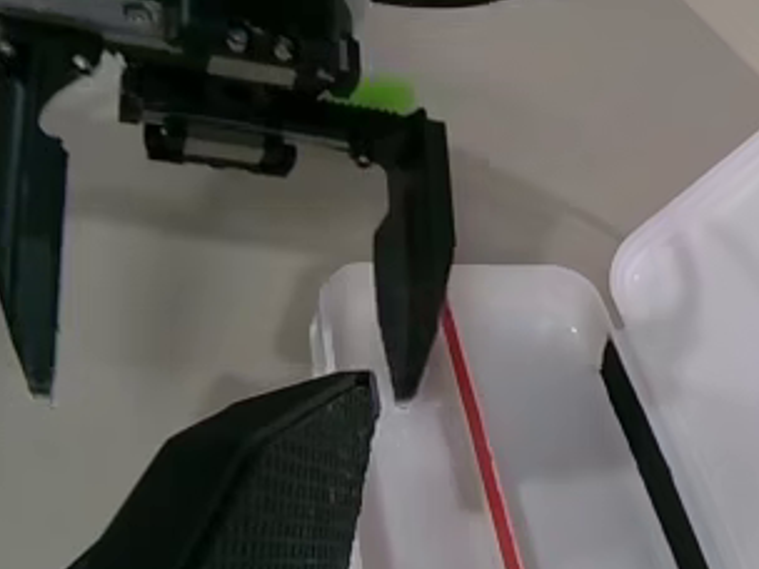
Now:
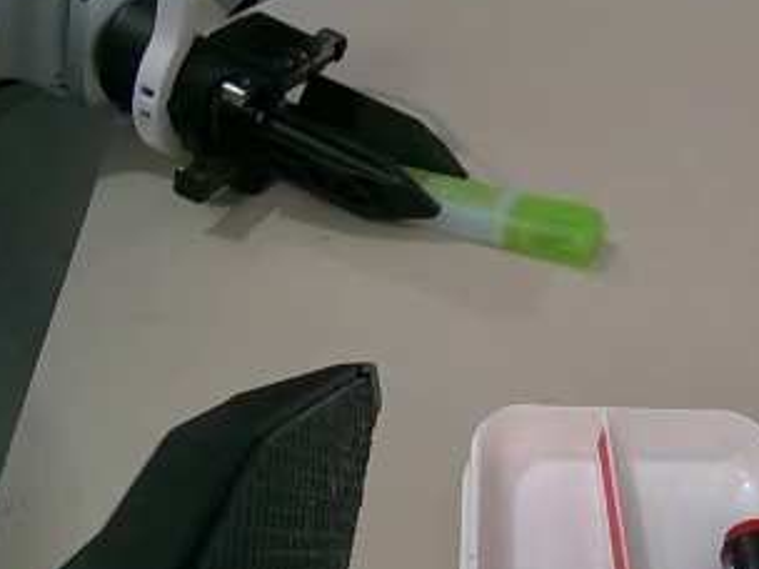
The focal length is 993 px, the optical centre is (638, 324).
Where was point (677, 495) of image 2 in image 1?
[511, 344]
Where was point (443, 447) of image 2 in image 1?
[285, 310]
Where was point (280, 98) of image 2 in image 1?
moved
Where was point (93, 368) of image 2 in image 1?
out of view
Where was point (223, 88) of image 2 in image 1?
moved
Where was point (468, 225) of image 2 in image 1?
hidden
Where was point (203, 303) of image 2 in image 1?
hidden
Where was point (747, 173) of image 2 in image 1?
[553, 58]
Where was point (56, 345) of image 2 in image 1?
out of view
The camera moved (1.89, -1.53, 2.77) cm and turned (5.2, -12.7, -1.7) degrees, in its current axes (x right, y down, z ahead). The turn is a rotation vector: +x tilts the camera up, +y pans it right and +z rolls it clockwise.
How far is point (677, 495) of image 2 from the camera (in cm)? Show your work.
Match in image 1: (511, 344)
Lens distortion: small
Corrected for the turn = (511, 344) rotated by (-5.2, 12.7, 1.7) degrees = (730, 434)
Shift in y = 434 - 495 = -61 px
Pixels from centre = 434 - 324 = 110 px
Depth = (focal length · move down - pixels from centre · move ahead) / shift = (993 · (-1.53) - 110 · 2.77) / (-61) = (-1519.29 - 304.7) / (-61) = -1823.99 / (-61) = 29.9 cm
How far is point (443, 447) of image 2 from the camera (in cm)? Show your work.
Match in image 1: (285, 310)
Lens distortion: small
Corrected for the turn = (285, 310) rotated by (-5.2, 12.7, 1.7) degrees = (517, 392)
Shift in x = 517 - 443 = 74 px
Pixels from centre = 517 - 638 = -121 px
Depth = (focal length · move right - pixels from centre · move ahead) / shift = (993 · 1.89 - (-121) · 2.77) / 74 = (1876.77 - (-335.17)) / 74 = 2211.94 / 74 = 29.9 cm
